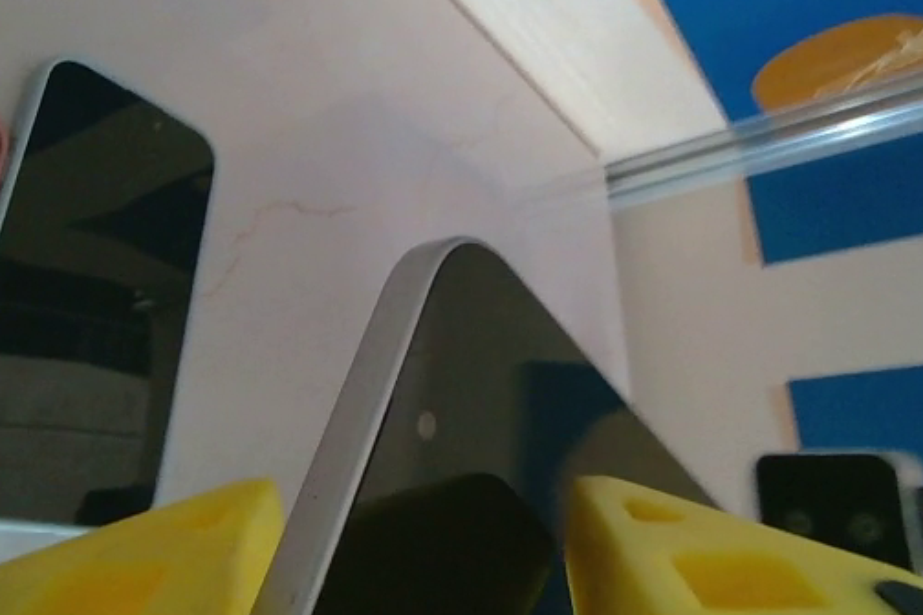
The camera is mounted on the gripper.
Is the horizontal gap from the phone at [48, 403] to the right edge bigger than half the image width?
yes
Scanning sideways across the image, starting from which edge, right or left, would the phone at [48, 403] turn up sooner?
left
